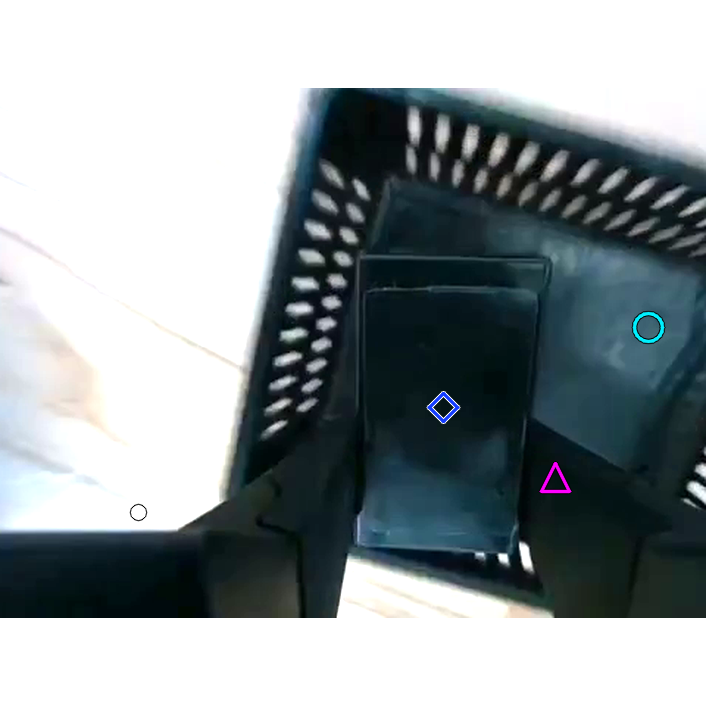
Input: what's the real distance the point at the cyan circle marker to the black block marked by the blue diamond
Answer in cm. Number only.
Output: 9.6
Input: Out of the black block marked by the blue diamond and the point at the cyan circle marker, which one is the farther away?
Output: point at the cyan circle marker
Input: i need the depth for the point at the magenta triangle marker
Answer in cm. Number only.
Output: 7.8
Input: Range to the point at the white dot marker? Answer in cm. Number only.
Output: 18.8
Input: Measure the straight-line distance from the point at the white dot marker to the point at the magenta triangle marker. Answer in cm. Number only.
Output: 16.5
